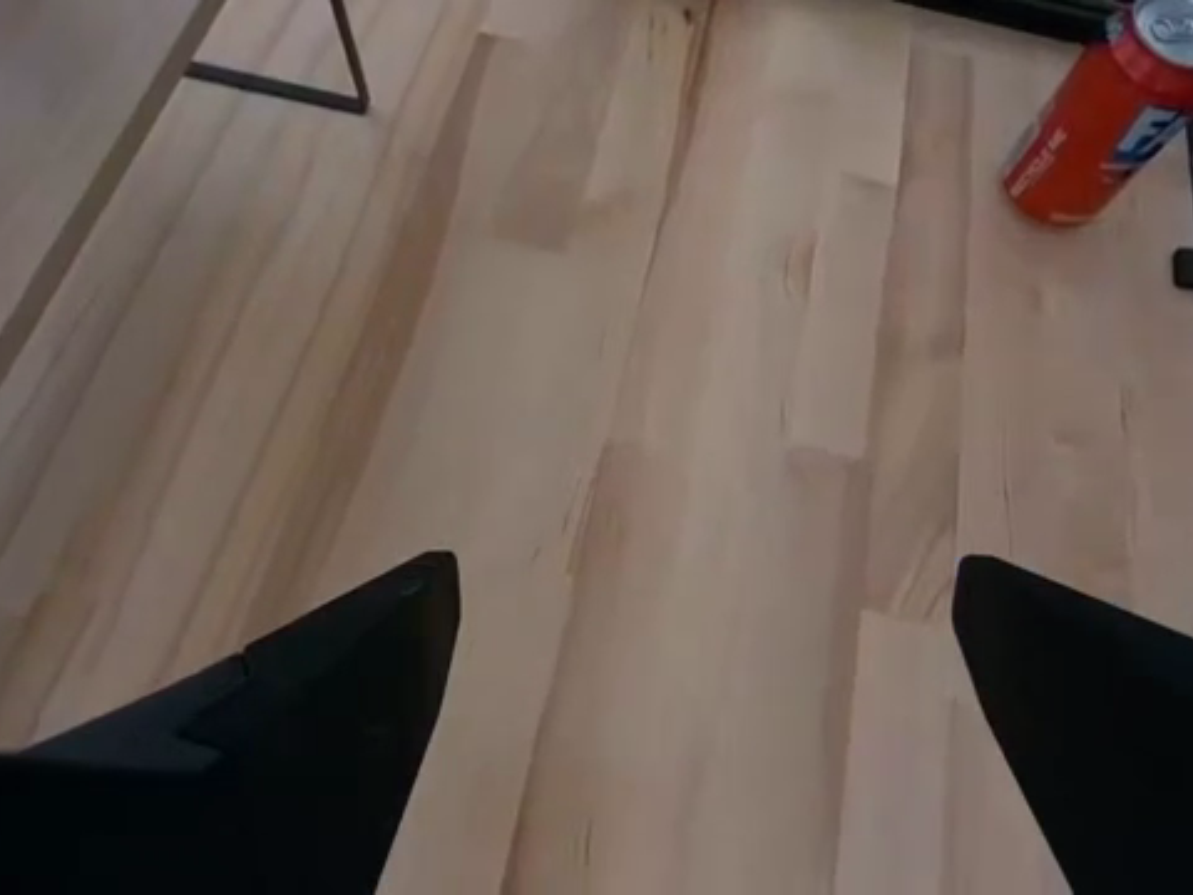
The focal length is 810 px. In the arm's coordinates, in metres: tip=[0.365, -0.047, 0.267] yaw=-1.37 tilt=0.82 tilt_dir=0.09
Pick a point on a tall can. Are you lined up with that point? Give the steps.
Tall can: pixel (1147, 78)
Spot straight below the gripper: (595, 779)
Gap right in the image ≈ 0.258 m
Gap up in the image ≈ 0.313 m
Image right, in the arm's axes = (cos(yaw), sin(yaw)) = (cos(-1.37), sin(-1.37)) = (0.199, -0.980)
Image up, in the arm's axes = (-sin(yaw), cos(yaw)) = (0.980, 0.199)
Move = gap right · image right + gap up · image up = 0.258 · (0.199, -0.980) + 0.313 · (0.980, 0.199) = (0.358, -0.191) m
Goal = tip + move = (0.365, -0.047) + (0.358, -0.191) = (0.723, -0.238) m
Length of the move = √(0.358² + (-0.191)²) = 0.406 m
Lined up (within 0.02 m)? 0.406 ≥ 0.02, so no
